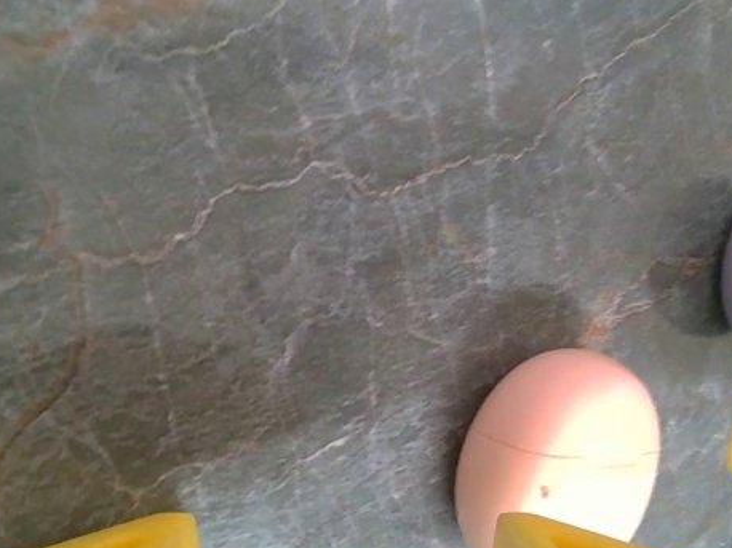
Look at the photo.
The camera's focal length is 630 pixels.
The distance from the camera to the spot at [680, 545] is 19 centimetres.
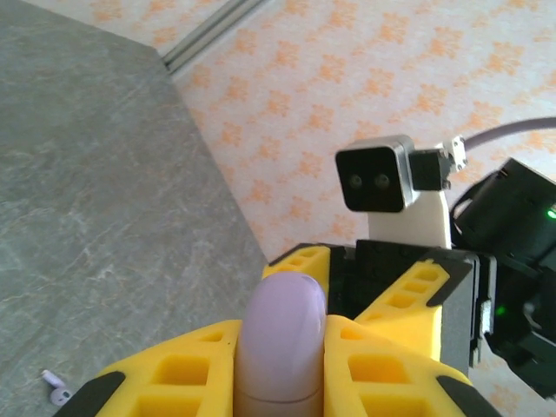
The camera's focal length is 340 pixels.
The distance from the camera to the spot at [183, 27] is 67 centimetres.
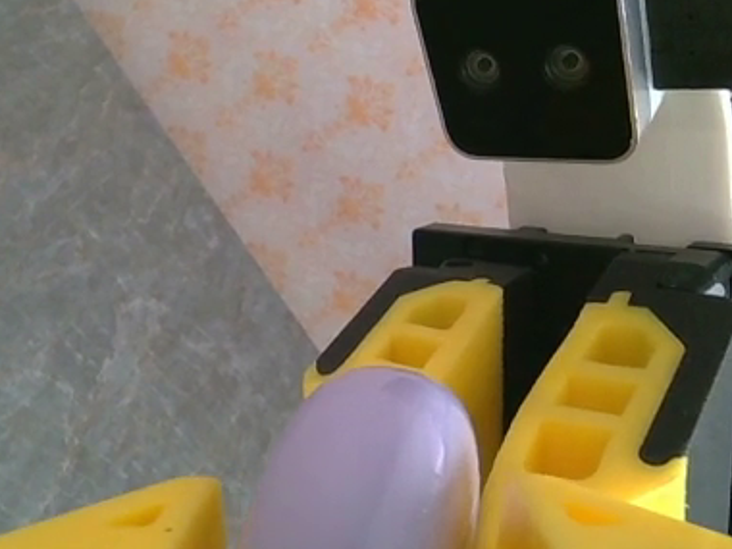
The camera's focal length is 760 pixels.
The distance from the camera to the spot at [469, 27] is 14 centimetres.
